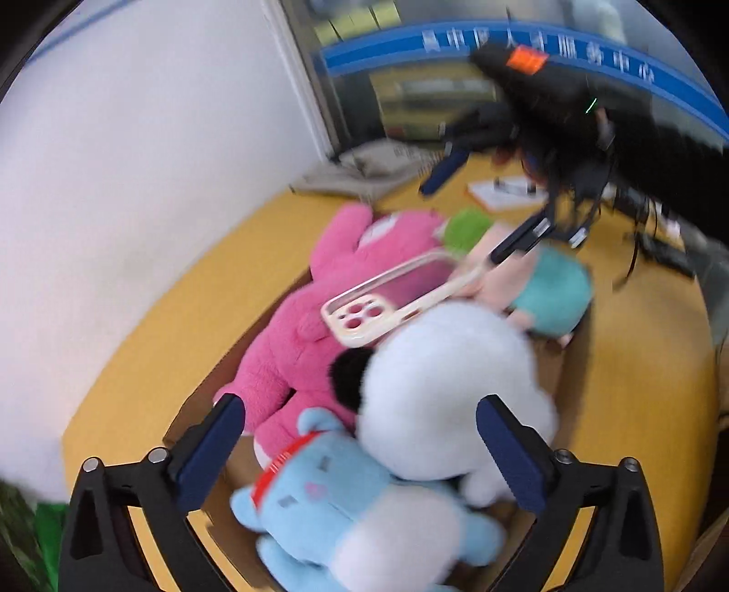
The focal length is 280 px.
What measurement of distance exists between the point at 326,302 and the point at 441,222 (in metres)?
0.17

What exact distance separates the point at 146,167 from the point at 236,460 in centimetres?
69.6

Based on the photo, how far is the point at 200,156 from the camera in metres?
0.59

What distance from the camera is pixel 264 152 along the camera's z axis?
756 mm

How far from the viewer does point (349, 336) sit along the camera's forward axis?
0.22 metres

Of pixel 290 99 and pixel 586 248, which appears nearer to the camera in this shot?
pixel 586 248

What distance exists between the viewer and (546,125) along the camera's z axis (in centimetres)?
16.7

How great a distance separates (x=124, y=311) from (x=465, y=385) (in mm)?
787

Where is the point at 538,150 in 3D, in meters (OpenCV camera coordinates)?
(0.159, -0.144, 0.180)

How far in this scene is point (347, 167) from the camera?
2.325 ft

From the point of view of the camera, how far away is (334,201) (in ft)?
2.29

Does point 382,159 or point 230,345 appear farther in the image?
point 382,159

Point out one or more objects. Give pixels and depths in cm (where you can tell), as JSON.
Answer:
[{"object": "clear phone case", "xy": [392, 296]}, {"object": "pink plush", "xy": [315, 328], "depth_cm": 26.3}, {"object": "white plush", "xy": [447, 387], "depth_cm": 17.7}, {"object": "yellow table", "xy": [173, 328], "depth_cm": 52.5}, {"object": "blue plush", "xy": [346, 515]}]

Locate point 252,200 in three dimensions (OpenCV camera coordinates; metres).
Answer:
(-0.338, -0.356, 0.790)

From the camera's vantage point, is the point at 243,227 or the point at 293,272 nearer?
the point at 293,272

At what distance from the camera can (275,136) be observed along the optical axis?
0.76m

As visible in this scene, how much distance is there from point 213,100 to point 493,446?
0.92 meters

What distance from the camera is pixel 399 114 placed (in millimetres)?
789
